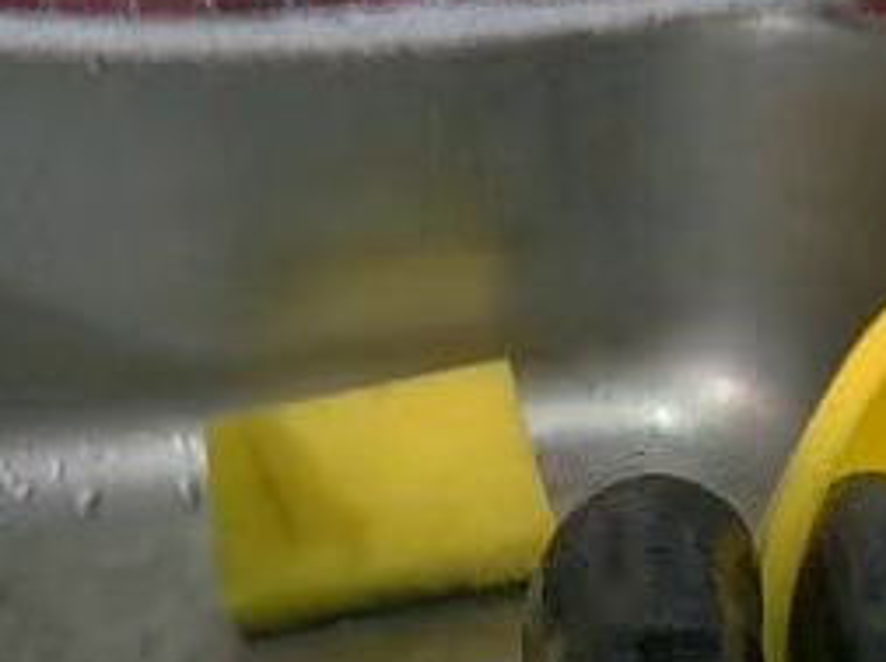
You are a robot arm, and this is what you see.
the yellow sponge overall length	9 cm
